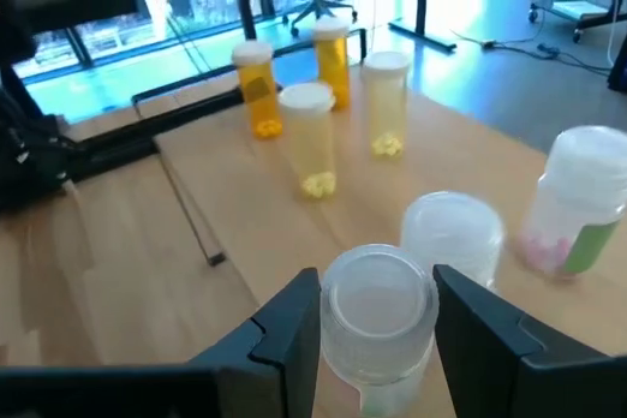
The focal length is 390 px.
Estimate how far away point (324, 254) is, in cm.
19.7
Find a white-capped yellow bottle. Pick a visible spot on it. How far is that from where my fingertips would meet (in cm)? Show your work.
Where the fingertips would meet: pixel (378, 283), depth ~ 10.9 cm
White-capped yellow bottle: pixel (251, 54), depth ~ 23.8 cm
Ahead = object depth - fingertip depth = 23.8 - 10.9 = 12.9 cm
Right of the fingertips ~ -6.5 cm
Down from the fingertips ~ -11.8 cm
Distance = sqrt(ahead**2 + right**2 + down**2) = sqrt(12.9**2 + (-6.5)**2 + (-11.8)**2) = 18.7 cm
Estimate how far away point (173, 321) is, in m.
0.344
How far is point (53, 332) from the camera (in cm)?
34.4
